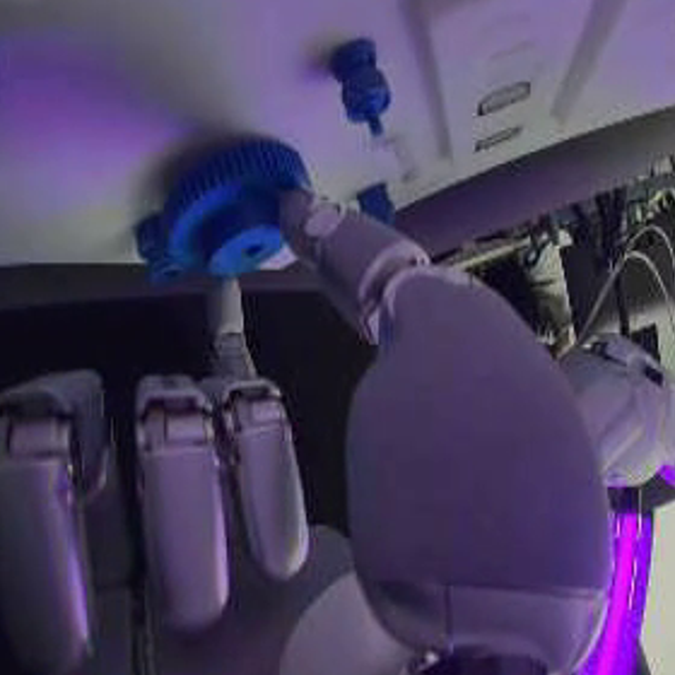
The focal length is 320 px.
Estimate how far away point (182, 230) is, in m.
0.110
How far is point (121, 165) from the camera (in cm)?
8.8
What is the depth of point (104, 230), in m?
0.118
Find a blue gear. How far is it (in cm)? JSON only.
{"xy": [220, 218], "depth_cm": 11.2}
